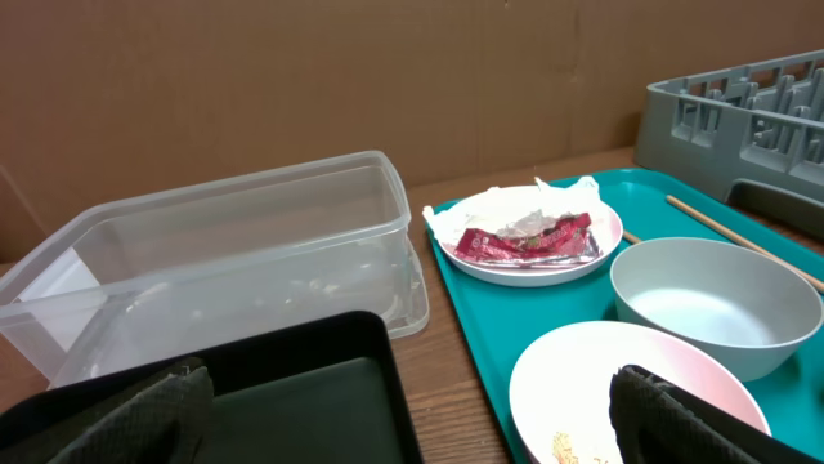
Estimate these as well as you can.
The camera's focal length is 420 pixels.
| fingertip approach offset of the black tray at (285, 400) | 0.153m |
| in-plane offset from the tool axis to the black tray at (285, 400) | Left by 0.095m, down by 0.175m |
